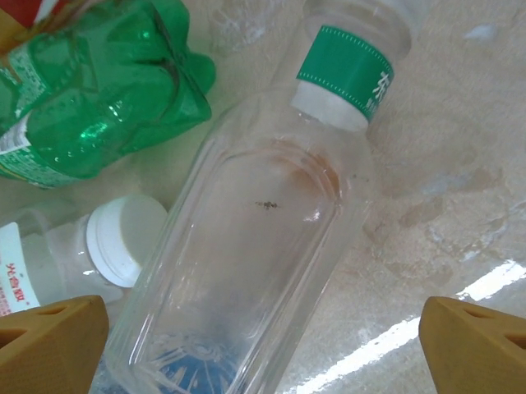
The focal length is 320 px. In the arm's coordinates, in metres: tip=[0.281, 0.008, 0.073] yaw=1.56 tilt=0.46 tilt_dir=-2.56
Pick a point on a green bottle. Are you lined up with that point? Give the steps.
Green bottle: at (90, 90)
Where the gripper would land: (267, 304)
Gap right in the image ~ -0.070 m
Gap up in the image ~ 0.069 m
Image right, in the arm's axes = (cos(yaw), sin(yaw)) = (cos(1.56), sin(1.56)) = (0.011, 1.000)
Image up, in the arm's axes = (-sin(yaw), cos(yaw)) = (-1.000, 0.011)
Move = gap right * image right + gap up * image up = -0.070 * (0.011, 1.000) + 0.069 * (-1.000, 0.011) = (-0.070, -0.069) m
Target = tip + move = (0.281, 0.008) + (-0.070, -0.069) = (0.211, -0.061) m
Distance to move = sqrt((-0.070)**2 + (-0.069)**2) = 0.098 m
Lined up (within 0.02 m)? 0.098 >= 0.02, so no
